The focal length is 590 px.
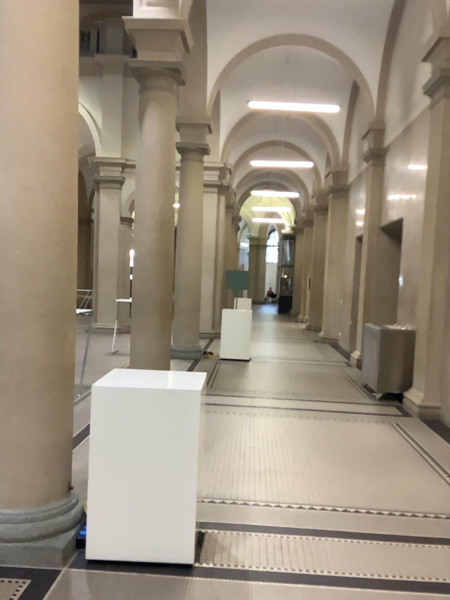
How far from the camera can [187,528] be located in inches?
126

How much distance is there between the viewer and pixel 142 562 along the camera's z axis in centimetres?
322

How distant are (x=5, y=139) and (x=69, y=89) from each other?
47 centimetres

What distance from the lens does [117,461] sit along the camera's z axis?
127 inches

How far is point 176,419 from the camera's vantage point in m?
3.23

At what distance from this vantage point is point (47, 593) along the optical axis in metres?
2.91

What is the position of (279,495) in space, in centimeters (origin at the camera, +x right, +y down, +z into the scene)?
(41, 145, 437)

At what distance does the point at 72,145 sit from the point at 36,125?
231mm

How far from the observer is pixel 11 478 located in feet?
10.9

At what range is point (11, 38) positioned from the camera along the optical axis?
321 cm

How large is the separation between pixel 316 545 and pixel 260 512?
0.57 meters

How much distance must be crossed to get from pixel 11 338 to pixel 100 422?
2.21ft

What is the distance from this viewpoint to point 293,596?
9.76 feet

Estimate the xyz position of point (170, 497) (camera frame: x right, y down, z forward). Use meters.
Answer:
(-0.30, 1.08, 3.22)

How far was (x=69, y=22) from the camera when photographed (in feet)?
10.8

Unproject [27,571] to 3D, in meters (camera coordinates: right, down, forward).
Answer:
(-1.05, 1.44, 3.14)

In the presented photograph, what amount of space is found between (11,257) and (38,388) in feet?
2.43
